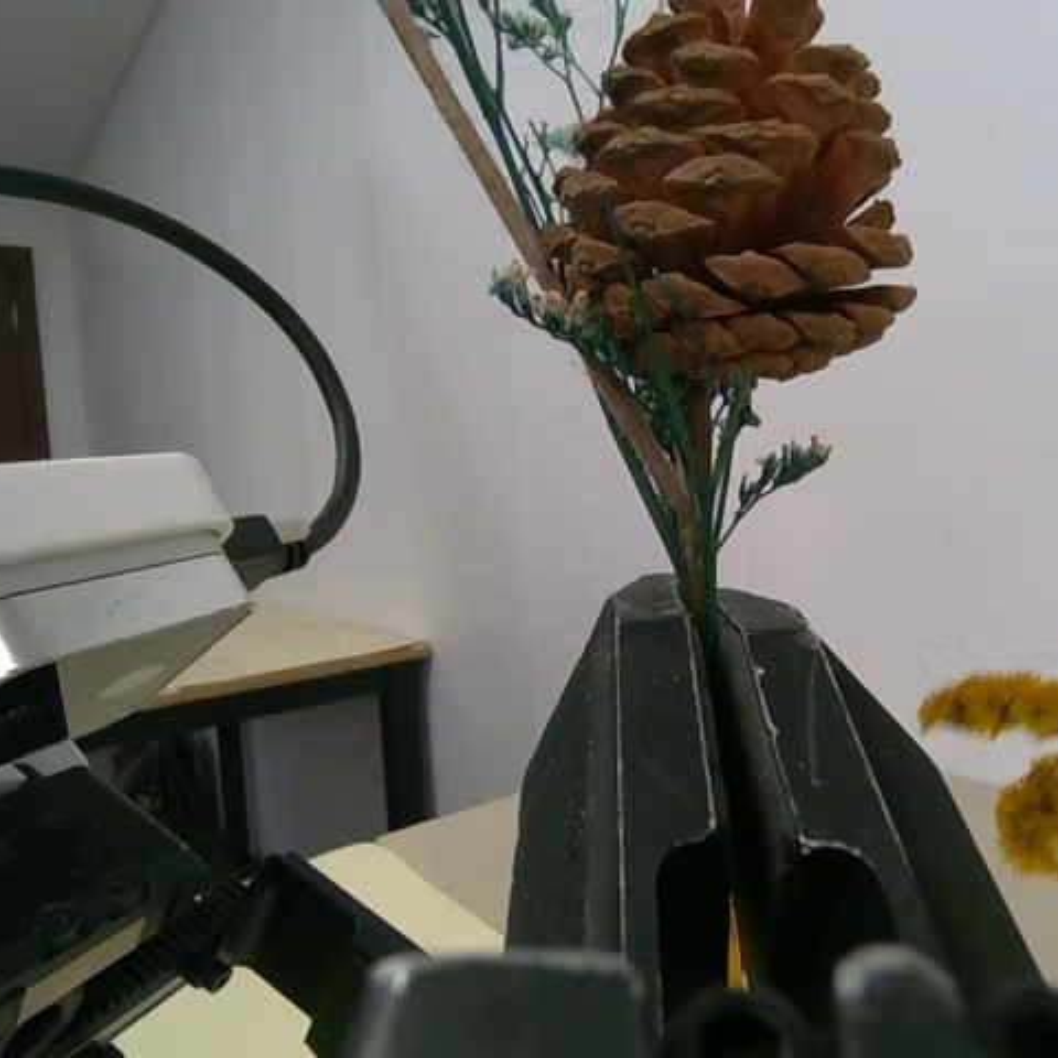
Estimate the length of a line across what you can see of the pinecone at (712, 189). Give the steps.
True size ≈ 3.6 cm
Edges: (559, 194), (887, 184)
Size in pixels = √((887 − 559)² + (194 − 184)²) = 328 px
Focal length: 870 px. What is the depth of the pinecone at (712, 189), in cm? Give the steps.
Depth = focal length × true size / size in pixels = 870 × 3.6 / 328 = 9.5 cm
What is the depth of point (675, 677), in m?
0.072
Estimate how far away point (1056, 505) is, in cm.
63.7
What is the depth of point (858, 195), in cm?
9.4
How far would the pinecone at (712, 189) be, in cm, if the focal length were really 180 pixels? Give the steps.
Depth = focal length × true size / size in pixels = 180 × 3.6 / 328 = 2.0 cm
